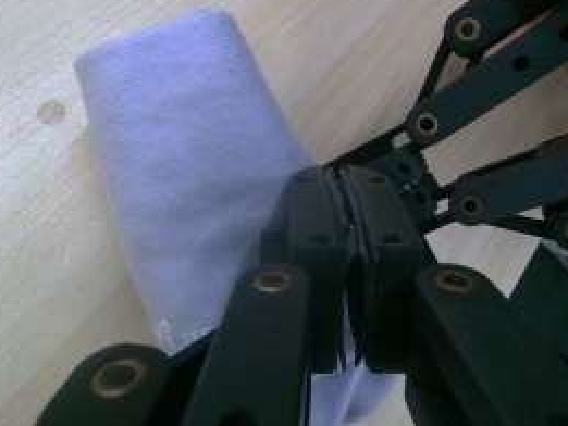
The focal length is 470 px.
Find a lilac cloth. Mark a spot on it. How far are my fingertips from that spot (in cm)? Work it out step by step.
Where the fingertips would meet: at (330, 207), depth ≈ 11.4 cm
Lilac cloth: at (203, 155), depth ≈ 8.6 cm
Ahead = object depth - fingertip depth = 8.6 - 11.4 = -2.8 cm
Right of the fingertips ≈ -2.5 cm
Down from the fingertips ≈ -1.1 cm
Distance = √(ahead² + right² + down²) = √((-2.8)² + (-2.5)² + (-1.1)²) = 3.9 cm
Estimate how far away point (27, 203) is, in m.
0.114
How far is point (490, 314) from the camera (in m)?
0.059
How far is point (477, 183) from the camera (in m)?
0.109
